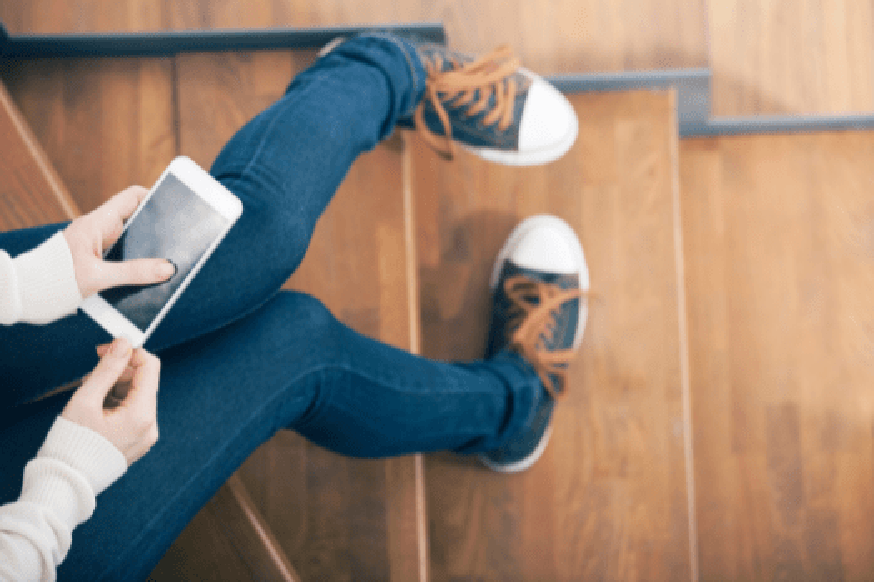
The range from the camera to the white smartphone is 49 cm.
The distance from the camera to the navy blue sneaker at (488,108) is 76 cm.
As the crow flies, the white rubber toe cap at (546,122) to the white smartphone at (170,238) is 43 cm.
